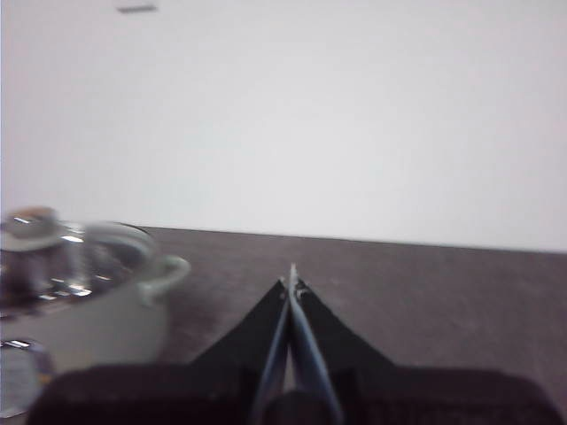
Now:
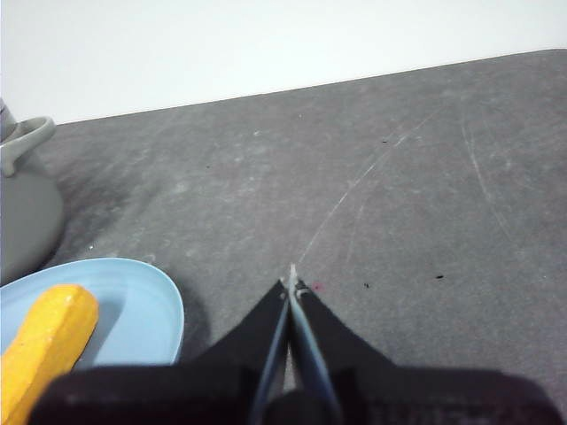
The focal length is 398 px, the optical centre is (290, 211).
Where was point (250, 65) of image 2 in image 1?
[340, 216]
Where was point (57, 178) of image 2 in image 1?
hidden
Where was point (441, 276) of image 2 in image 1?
out of view
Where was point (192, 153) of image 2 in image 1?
hidden
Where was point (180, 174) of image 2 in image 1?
hidden
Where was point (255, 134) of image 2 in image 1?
[334, 285]
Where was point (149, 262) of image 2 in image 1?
hidden
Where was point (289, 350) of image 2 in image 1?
on the gripper
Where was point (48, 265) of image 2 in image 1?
hidden
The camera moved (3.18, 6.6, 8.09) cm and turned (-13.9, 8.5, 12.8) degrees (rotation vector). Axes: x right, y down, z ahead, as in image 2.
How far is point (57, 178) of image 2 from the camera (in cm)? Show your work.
Same point in image 1: hidden, so can't triangulate
Depth by eye ≈ 55.4 cm
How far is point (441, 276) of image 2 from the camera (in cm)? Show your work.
Same point in image 1: out of view, so can't triangulate
Depth by eye ≈ 29.1 cm
